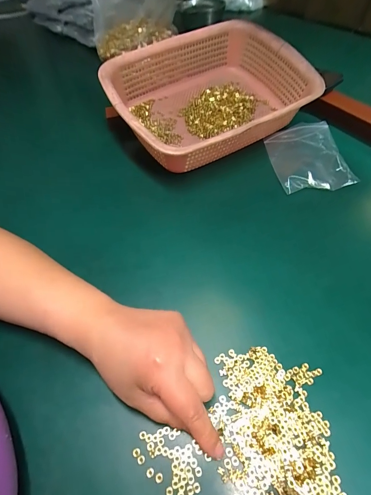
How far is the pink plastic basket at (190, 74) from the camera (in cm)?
45.3
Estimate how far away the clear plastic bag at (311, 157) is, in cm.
41.3
